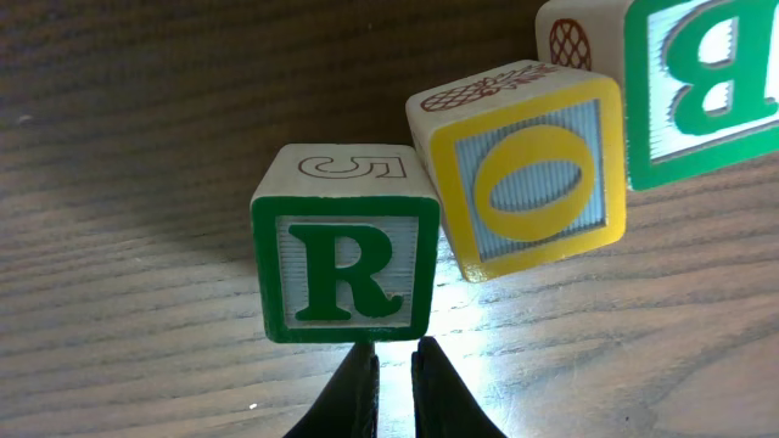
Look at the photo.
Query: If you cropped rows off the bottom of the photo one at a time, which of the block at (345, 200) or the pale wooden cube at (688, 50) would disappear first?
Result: the block
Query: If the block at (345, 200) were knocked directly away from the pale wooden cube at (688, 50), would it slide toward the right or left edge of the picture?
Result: left
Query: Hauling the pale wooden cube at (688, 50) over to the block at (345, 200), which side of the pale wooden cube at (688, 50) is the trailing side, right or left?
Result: right
